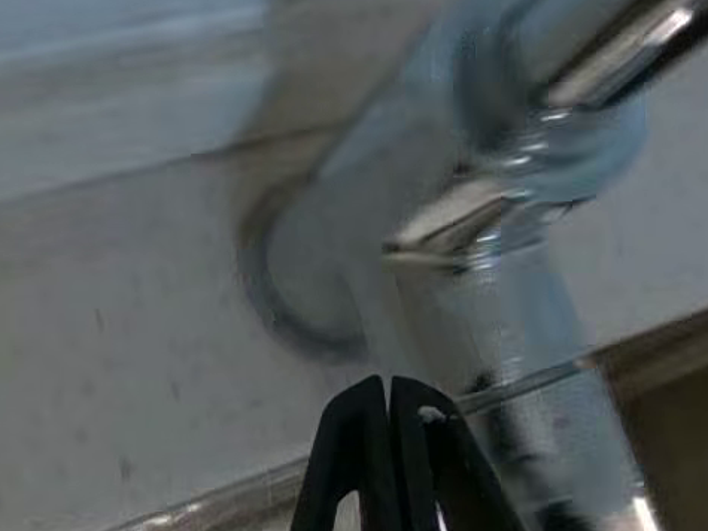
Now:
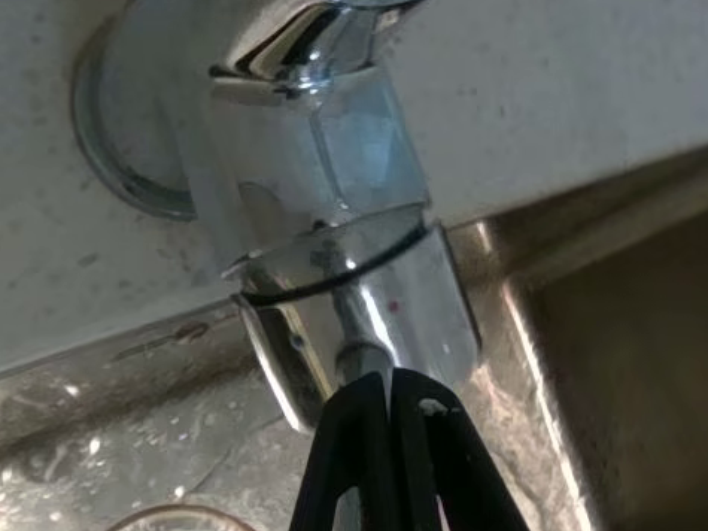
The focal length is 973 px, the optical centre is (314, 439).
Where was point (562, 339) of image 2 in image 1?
[655, 448]
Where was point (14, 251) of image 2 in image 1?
[192, 395]
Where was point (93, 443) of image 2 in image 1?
out of view
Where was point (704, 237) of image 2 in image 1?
out of view
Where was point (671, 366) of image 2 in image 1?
out of view
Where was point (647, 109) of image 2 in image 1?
out of view
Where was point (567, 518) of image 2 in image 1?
out of view
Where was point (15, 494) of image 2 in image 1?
out of view
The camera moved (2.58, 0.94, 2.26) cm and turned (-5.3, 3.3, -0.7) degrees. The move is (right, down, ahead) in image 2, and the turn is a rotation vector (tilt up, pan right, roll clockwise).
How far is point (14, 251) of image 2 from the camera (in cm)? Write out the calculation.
Match in image 1: (192, 395)
Lens distortion: small
Corrected for the turn = (192, 395) rotated by (5.3, -3.3, 0.7) degrees = (134, 301)
Shift in x = 134 − 14 = 120 px
Pixels from centre = 134 − 314 = -180 px
Depth = (focal length × move right − pixels from centre × move ahead) / shift = (973 × 2.58 − (-180) × 2.26) / 120 = (2510.34 − (-406.8)) / 120 = 2917.14 / 120 = 24.3 cm
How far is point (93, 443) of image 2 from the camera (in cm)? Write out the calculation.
Match in image 1: out of view, so can't triangulate
Estimated depth ≈ 45.8 cm
